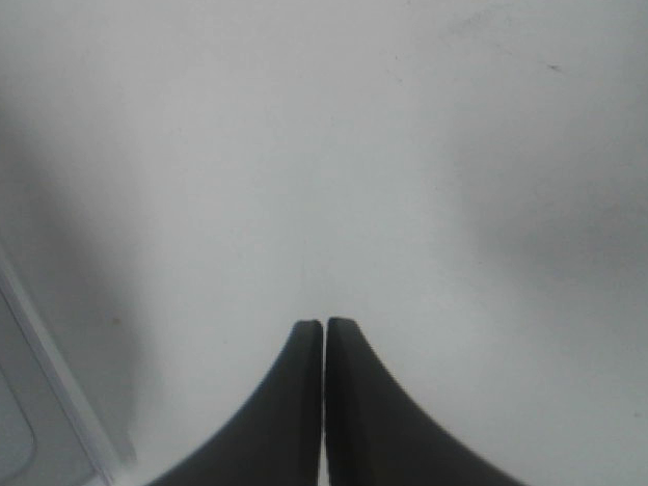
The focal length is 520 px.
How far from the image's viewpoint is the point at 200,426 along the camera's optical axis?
274mm

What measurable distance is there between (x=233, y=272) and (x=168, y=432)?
0.101 metres

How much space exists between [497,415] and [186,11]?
22.9 cm

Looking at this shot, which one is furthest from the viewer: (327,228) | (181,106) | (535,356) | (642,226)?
(181,106)

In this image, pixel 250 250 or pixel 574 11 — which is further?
pixel 250 250

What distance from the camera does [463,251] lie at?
8.04 inches

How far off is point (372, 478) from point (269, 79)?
7.93 inches

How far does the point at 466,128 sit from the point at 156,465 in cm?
24.1

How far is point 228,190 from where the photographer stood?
0.250 meters

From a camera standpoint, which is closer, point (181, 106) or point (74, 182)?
point (181, 106)

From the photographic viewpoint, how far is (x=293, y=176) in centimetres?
23.3

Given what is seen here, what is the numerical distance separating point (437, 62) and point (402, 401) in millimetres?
153

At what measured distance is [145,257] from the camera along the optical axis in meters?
0.279

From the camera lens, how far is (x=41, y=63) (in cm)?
29.8

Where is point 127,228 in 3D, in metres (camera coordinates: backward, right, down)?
(-0.283, -0.107, -0.008)

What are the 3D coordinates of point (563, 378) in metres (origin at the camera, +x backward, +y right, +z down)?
(-0.195, 0.088, 0.050)

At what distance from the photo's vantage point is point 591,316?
188 mm

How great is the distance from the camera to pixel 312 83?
0.225 metres

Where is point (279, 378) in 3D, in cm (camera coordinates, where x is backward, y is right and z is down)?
(-9.0, -0.8, 2.3)

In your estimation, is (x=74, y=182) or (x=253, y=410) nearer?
(x=253, y=410)

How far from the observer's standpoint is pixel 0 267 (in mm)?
333

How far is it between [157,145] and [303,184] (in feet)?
0.288

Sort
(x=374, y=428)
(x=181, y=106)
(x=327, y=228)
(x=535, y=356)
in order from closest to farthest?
(x=374, y=428), (x=535, y=356), (x=327, y=228), (x=181, y=106)
